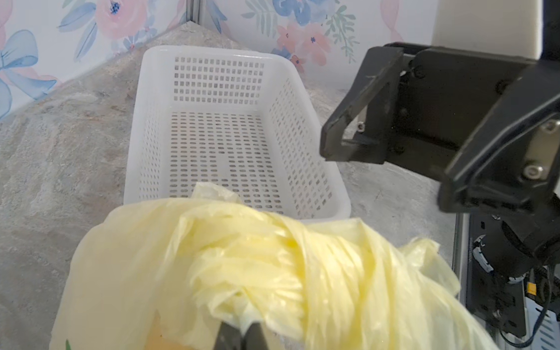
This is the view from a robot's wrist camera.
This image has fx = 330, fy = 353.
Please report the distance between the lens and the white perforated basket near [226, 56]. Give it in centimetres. Looks like 57.0 centimetres.
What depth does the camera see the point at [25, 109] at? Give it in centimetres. It's about 50.0 centimetres away.
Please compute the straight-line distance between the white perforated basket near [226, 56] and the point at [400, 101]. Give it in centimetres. That's roughly 43.3 centimetres.
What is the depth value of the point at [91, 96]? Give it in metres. It's about 0.556 metres away.
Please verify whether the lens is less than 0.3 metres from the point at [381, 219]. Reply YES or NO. NO
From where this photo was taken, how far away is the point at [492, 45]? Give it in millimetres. The point at [492, 45] sits about 175 millimetres away.
